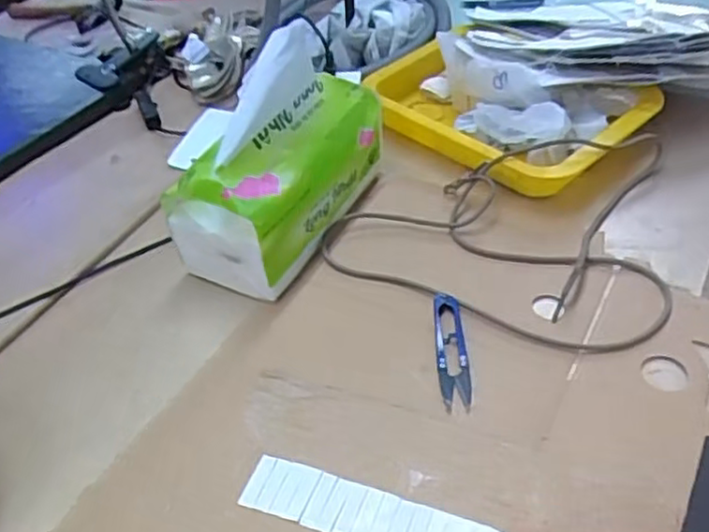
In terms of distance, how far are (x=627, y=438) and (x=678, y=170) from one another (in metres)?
0.314

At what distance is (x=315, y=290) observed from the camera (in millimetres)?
573

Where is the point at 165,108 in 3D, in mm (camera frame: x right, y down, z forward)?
(-211, -176, 781)

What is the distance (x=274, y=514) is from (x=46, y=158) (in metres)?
0.485

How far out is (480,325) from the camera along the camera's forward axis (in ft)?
1.719

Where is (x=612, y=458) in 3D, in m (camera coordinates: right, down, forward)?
(0.162, 0.121, 0.439)

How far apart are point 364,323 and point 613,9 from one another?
50.3 cm

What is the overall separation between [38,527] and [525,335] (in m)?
0.353

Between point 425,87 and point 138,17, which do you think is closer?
point 425,87

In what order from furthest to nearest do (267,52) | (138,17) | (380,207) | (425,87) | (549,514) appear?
1. (138,17)
2. (425,87)
3. (380,207)
4. (267,52)
5. (549,514)

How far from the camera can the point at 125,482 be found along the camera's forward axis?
45.7cm

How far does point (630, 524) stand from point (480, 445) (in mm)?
98

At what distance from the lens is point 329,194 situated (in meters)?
0.584

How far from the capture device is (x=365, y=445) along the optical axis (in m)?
0.456

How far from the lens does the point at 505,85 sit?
2.137 feet

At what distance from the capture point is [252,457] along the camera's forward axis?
0.457 m

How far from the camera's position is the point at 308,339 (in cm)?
53.0

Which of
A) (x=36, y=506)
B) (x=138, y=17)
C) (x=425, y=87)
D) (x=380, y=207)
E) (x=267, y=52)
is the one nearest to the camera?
(x=36, y=506)

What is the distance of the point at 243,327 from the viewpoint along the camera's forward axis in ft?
1.793

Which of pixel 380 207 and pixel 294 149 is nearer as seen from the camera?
pixel 294 149

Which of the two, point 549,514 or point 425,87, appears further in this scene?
point 425,87

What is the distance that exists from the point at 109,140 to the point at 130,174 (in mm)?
73

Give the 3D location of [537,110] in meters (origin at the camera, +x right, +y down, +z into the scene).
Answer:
(0.163, -0.138, 0.623)
